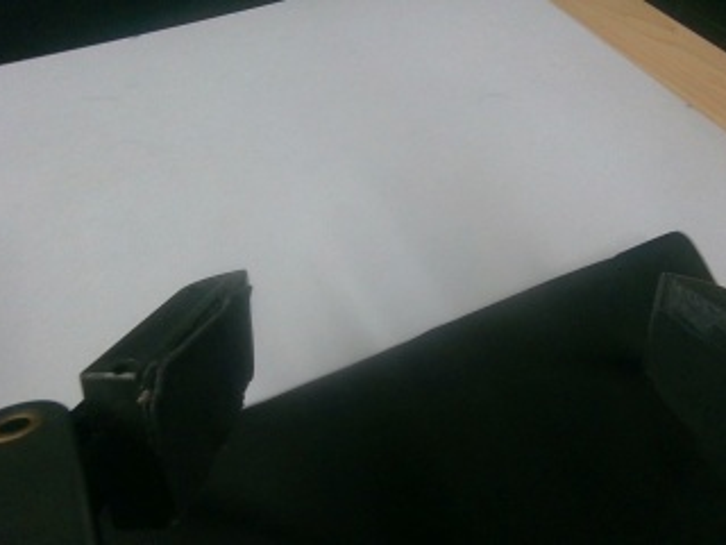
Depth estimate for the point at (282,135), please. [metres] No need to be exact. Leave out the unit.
0.24
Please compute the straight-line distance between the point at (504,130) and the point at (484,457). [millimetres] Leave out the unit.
160
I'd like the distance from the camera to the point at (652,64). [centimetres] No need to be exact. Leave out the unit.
30
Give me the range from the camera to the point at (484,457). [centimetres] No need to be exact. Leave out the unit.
15
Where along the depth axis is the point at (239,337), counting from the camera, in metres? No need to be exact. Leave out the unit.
0.09
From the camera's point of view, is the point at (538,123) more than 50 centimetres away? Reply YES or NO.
NO
